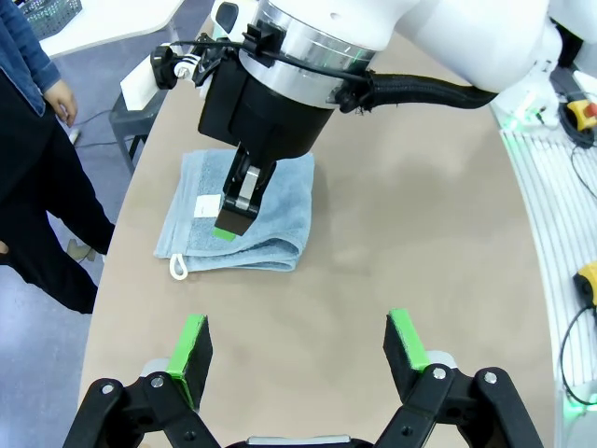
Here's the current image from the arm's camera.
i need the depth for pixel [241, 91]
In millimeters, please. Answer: It's about 215 millimeters away.
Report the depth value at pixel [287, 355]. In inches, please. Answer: I'd estimate 13.8 inches.
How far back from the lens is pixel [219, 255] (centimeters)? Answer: The depth is 40.2 centimeters.
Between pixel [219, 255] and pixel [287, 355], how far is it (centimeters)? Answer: Straight line: 14.4 centimeters.
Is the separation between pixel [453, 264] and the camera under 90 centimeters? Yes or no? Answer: Yes
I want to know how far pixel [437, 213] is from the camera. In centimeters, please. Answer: Its depth is about 43.0 centimeters.
